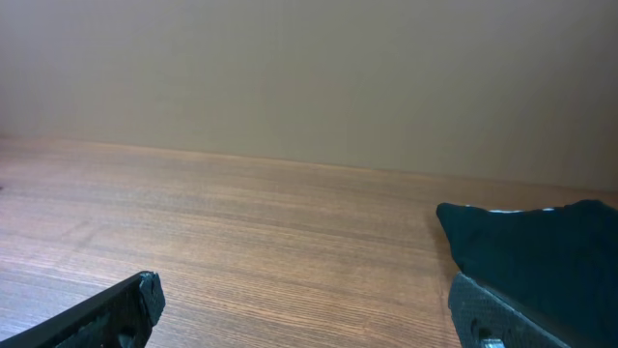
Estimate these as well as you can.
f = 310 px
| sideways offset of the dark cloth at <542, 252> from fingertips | right 29 centimetres |
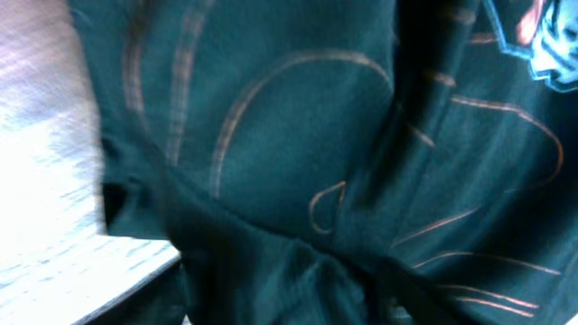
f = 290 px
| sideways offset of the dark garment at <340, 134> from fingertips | right 2 centimetres |
